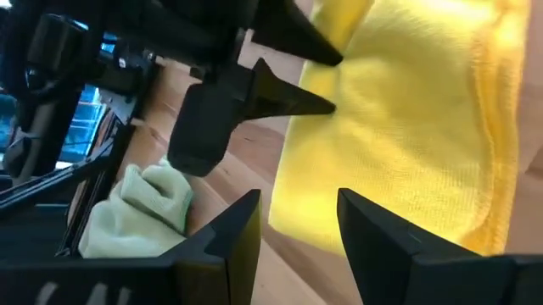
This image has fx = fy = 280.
gripper lateral delta to the yellow cloth at pixel column 416, row 145 (meters): right: 0.080
remaining stroke from the fingertips to the yellow cloth at pixel column 416, row 145 (meters): 0.072
